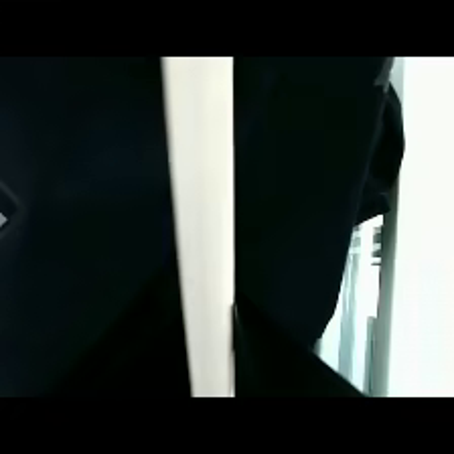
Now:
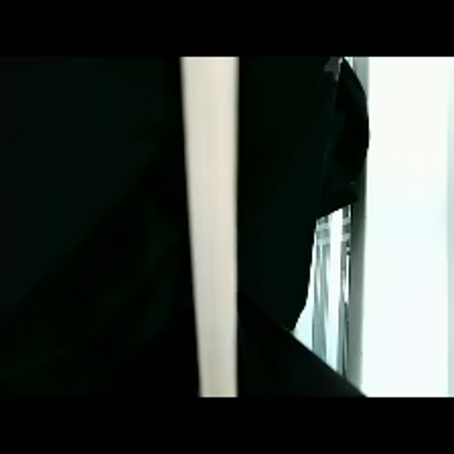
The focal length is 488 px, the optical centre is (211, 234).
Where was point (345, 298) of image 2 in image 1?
[373, 313]
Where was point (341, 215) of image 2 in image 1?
[372, 225]
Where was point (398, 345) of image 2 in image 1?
[426, 360]
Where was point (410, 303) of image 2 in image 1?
[440, 317]
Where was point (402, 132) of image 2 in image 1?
[438, 143]
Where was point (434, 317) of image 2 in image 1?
out of view
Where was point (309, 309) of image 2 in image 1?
[336, 318]
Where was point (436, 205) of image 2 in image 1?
out of view
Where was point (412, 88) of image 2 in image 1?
[450, 98]
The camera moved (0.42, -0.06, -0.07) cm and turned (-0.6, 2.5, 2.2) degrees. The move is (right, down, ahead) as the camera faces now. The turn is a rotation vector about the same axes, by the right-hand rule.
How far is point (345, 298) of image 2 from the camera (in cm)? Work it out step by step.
Match in image 1: (373, 313)
Lens distortion: small
Without the rotation = (373, 313) rotated by (0.6, -2.5, -2.2) degrees = (352, 301)
Disparity in x = 352 - 345 = 7 px, too small to triangulate
Depth ≈ 29.3 cm
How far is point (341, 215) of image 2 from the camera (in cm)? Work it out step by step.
Match in image 1: (372, 225)
Lens distortion: small
Without the rotation = (372, 225) rotated by (0.6, -2.5, -2.2) degrees = (348, 214)
Disparity in x = 348 - 341 = 7 px, too small to triangulate
Depth ≈ 30.0 cm
